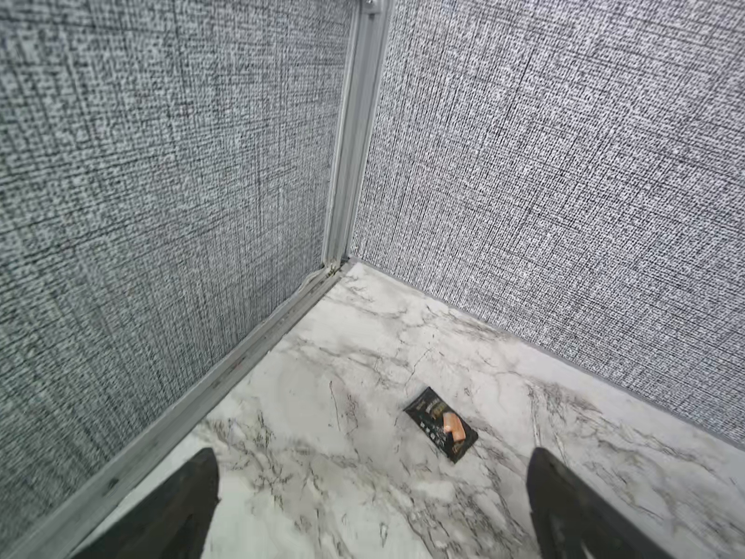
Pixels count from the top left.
left or right of the gripper, the black snack packet @ (440, 422)?
Right
gripper pushed 9 cm where it points... still short of the black snack packet @ (440, 422)? True or false?
True
